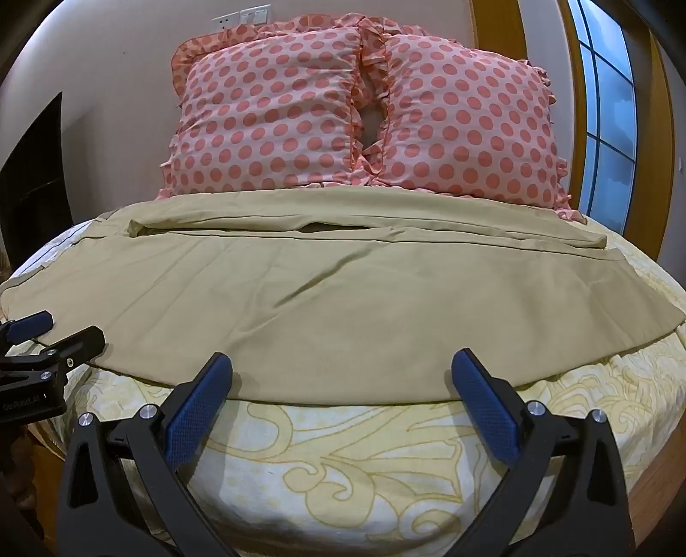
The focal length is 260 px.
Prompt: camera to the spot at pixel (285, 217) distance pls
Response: 0.278 m

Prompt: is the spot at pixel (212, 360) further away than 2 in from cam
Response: yes

